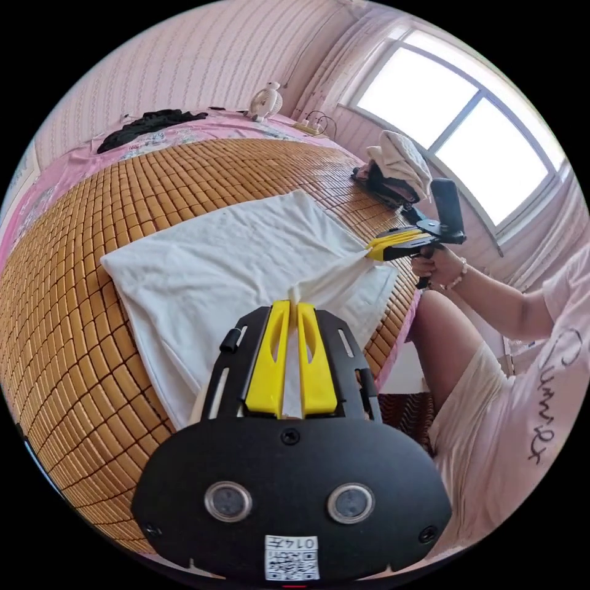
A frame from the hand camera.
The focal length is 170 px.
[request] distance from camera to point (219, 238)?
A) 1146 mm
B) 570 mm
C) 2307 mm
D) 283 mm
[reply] D
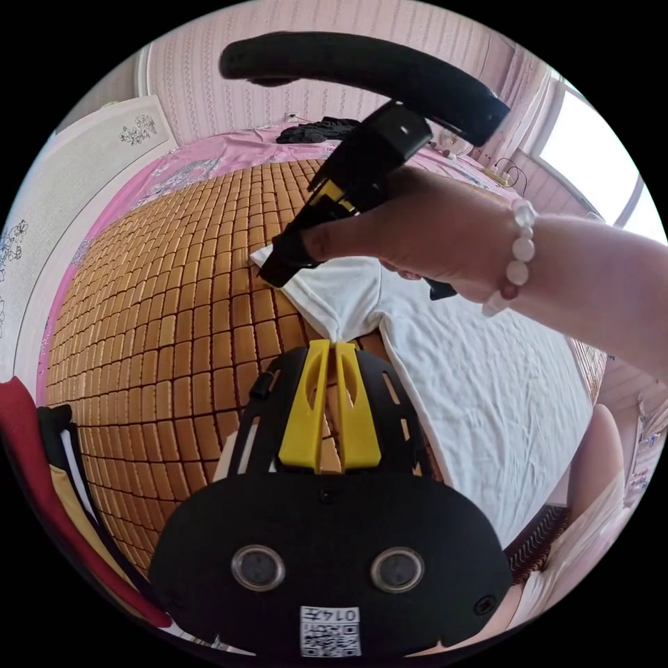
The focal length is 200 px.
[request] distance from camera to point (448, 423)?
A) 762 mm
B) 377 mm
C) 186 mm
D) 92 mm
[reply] C
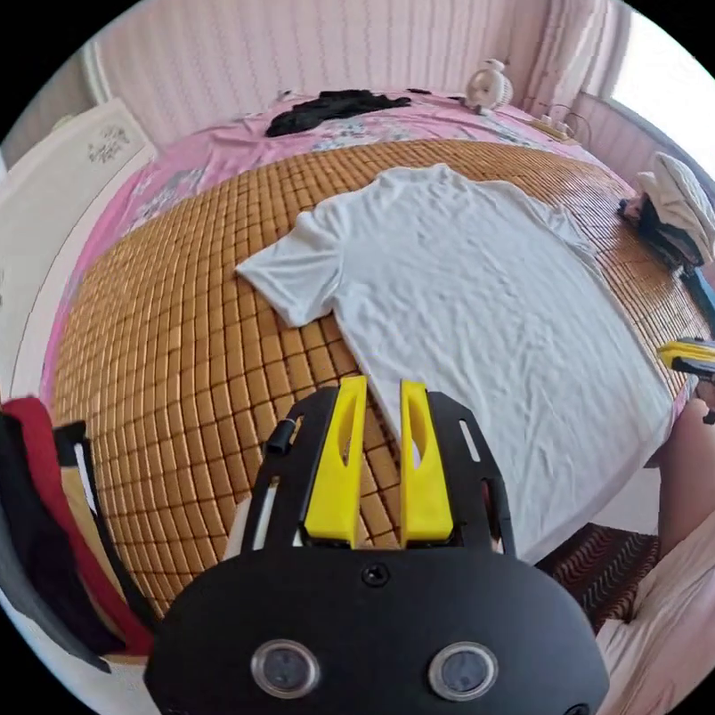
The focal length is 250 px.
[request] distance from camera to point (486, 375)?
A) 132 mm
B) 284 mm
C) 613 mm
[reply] B
